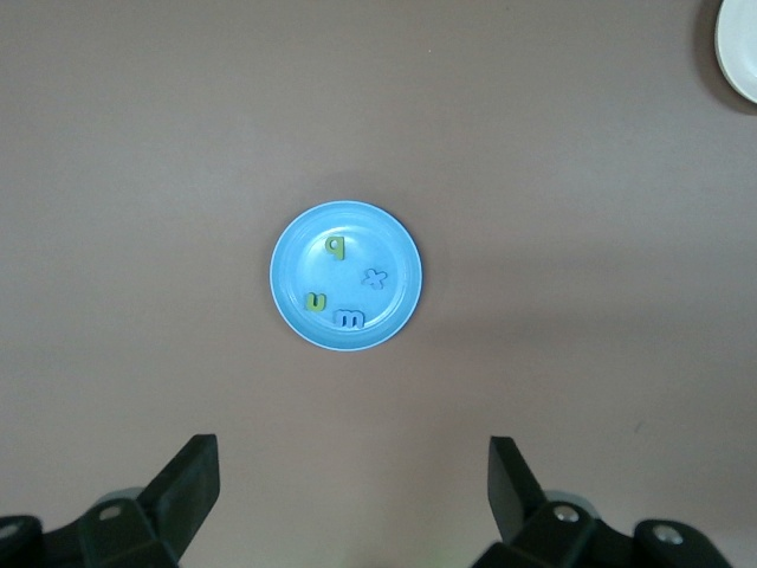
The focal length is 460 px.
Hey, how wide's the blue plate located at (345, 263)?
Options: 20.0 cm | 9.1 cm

20.0 cm

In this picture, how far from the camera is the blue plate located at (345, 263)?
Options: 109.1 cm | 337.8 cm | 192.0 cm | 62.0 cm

62.0 cm

